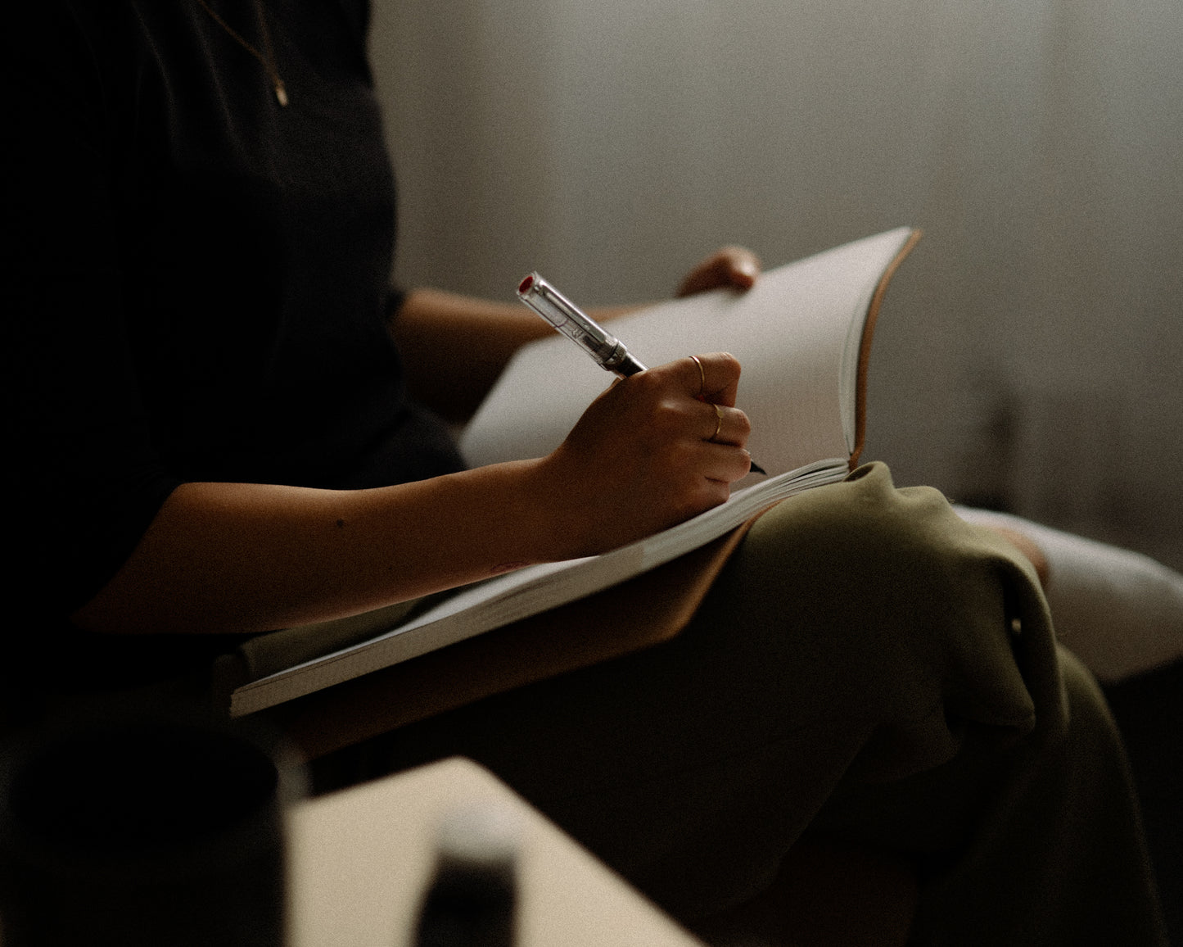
Tell me how wide the silver pen at (582,329) is. I need it in mm. Answer: around 11mm
